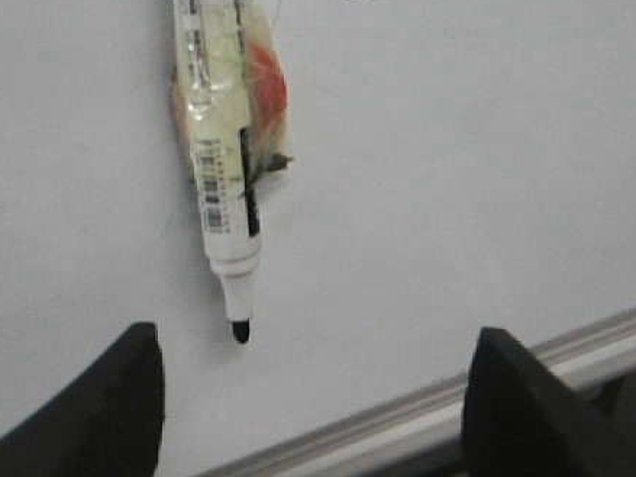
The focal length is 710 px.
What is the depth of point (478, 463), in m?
0.107
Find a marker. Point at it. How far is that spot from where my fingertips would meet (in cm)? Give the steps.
Where the fingertips would meet: at (314, 375), depth ≈ 11.6 cm
Marker: at (213, 100), depth ≈ 18.2 cm
Ahead = object depth − fingertip depth = 18.2 − 11.6 = 6.6 cm
Right of the fingertips ≈ -2.6 cm
Down from the fingertips ≈ -5.1 cm
Total distance = √(ahead² + right² + down²) = √(6.6² + (-2.6)² + (-5.1)²) = 8.7 cm
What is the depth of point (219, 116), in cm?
18.2
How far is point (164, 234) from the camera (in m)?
0.207
